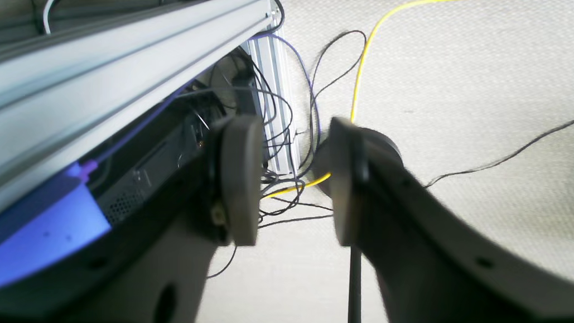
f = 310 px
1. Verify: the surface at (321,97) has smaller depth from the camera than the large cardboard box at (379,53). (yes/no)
not in this picture
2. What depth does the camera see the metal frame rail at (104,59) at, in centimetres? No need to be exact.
22
